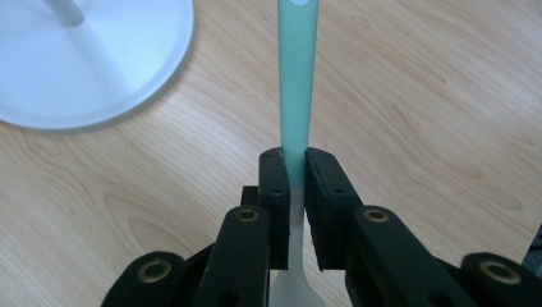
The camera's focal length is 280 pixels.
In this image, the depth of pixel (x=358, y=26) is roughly 28 centimeters.
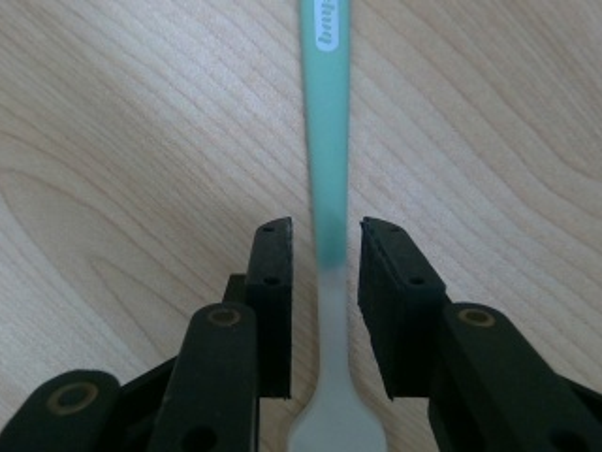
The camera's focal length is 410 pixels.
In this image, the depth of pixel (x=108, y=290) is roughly 13 centimeters.
